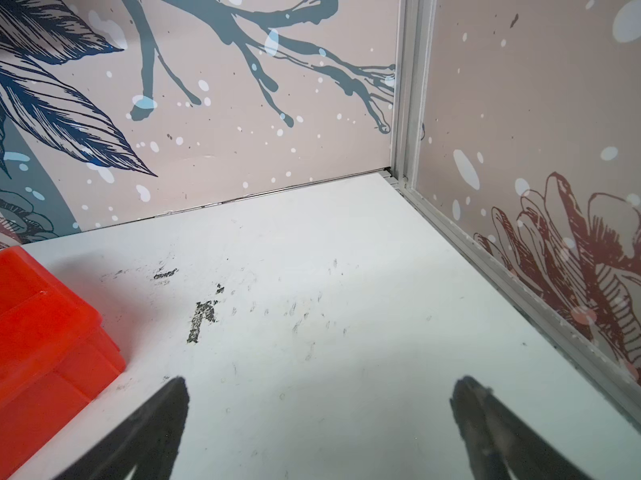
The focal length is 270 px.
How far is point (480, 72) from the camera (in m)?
0.32
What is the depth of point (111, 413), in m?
0.20
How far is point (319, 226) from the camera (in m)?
0.37
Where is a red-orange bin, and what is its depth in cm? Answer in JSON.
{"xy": [23, 319], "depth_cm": 27.6}
